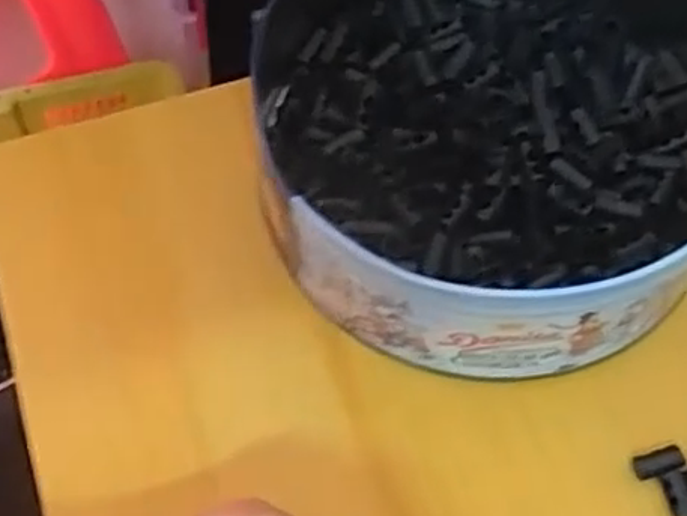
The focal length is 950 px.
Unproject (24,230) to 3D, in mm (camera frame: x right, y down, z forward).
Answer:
(-137, -12, 399)

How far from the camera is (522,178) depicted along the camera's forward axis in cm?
37.2

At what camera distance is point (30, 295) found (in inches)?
15.38

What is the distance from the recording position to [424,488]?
349mm

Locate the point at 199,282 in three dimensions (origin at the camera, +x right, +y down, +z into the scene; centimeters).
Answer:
(-5.9, 1.0, 38.4)

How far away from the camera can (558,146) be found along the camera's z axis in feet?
1.245

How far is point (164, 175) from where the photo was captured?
400mm

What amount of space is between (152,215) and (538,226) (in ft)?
0.519

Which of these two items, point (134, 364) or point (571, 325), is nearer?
point (571, 325)

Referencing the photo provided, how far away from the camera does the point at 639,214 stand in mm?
373

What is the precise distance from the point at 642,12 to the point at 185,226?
219mm

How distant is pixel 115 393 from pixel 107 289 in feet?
0.148

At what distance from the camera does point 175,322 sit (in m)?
0.381

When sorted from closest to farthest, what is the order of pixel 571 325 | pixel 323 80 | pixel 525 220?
1. pixel 571 325
2. pixel 525 220
3. pixel 323 80

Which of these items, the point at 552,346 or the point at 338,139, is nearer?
the point at 552,346

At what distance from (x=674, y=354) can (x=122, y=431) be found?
214mm

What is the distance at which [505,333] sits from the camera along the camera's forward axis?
0.328 meters

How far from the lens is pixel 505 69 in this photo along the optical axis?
0.394 m

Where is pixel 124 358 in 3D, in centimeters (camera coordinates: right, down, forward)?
(-8.8, 4.1, 37.7)

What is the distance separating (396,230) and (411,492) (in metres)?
0.098

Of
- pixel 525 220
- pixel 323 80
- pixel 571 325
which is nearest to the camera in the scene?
pixel 571 325

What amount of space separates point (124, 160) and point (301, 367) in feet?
0.402
